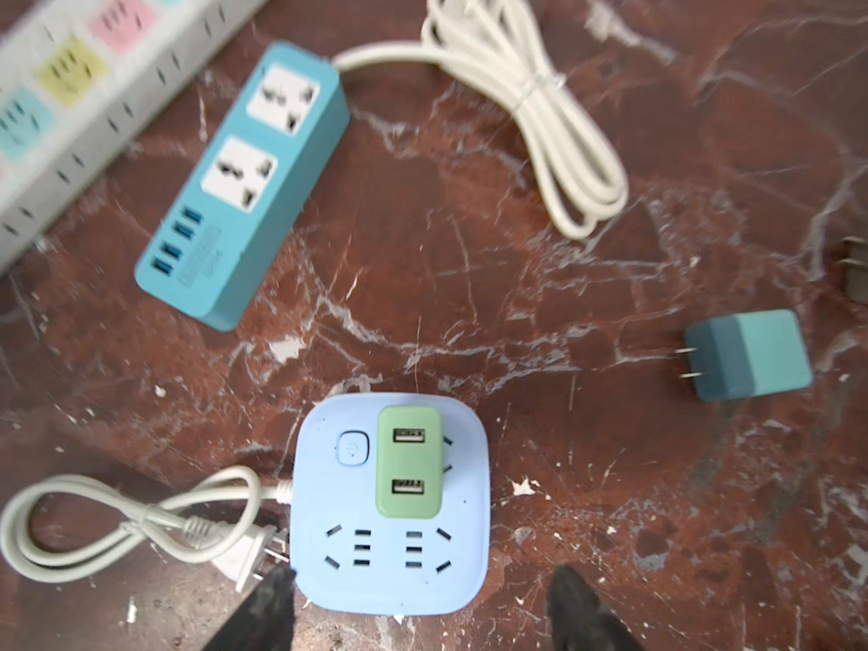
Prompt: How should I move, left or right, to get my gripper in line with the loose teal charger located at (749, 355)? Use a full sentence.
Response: For alignment with the loose teal charger located at (749, 355), the direction of travel is right.

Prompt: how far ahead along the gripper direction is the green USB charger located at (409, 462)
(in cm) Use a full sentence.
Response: The fingertips would come level with the green USB charger located at (409, 462) after a forward move of 6.0 cm.

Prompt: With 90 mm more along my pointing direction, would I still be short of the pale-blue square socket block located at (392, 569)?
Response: no

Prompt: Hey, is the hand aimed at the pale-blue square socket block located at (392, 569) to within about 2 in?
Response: no

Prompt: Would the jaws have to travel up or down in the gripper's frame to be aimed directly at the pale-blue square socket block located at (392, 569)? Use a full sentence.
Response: For pointing at the pale-blue square socket block located at (392, 569), the required vertical shift in the gripper frame is down.

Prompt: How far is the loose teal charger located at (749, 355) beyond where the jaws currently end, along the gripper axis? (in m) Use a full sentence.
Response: The loose teal charger located at (749, 355) lies ahead of the gripper tips, along the gripper axis, by 0.123 m.

